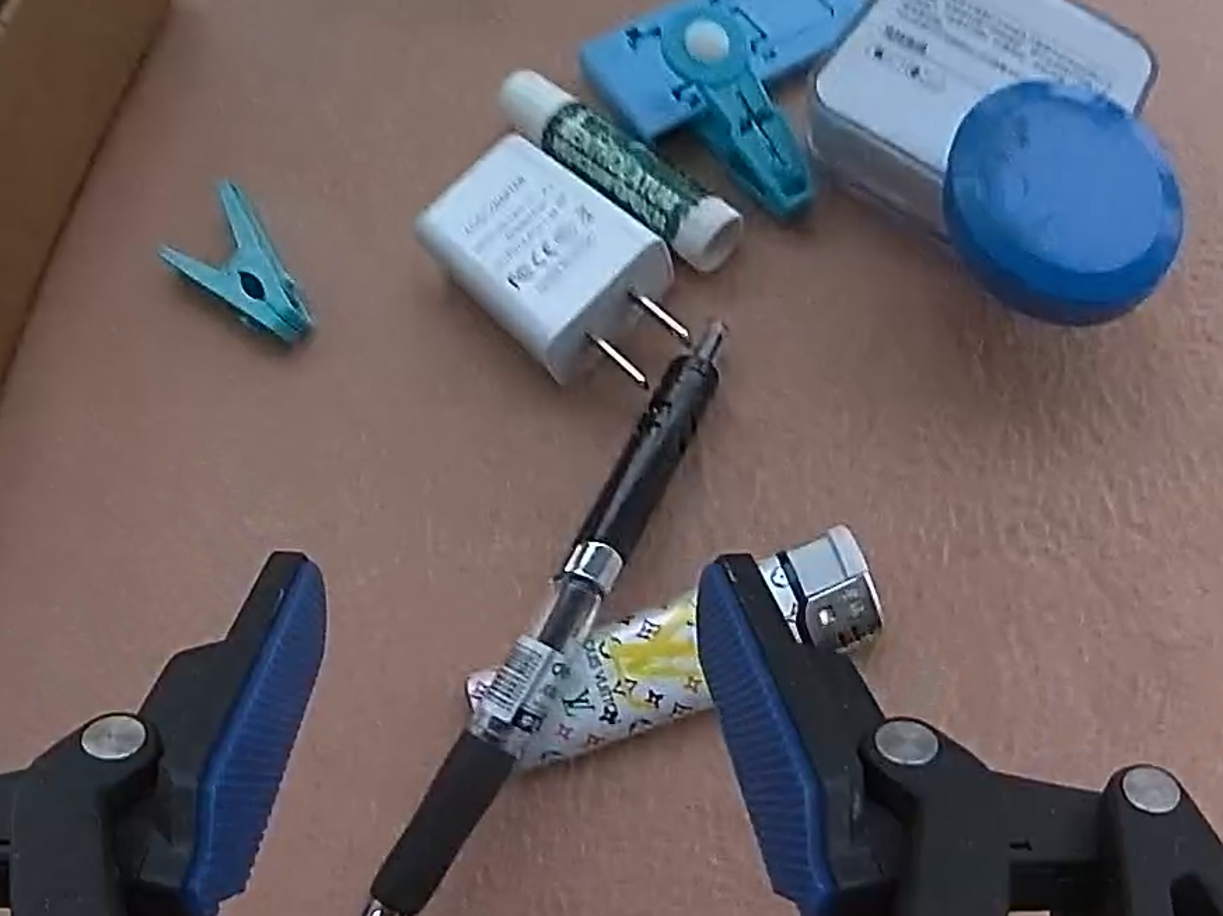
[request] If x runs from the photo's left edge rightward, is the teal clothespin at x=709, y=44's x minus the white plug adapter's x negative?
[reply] No
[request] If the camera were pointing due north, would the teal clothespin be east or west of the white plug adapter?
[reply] East
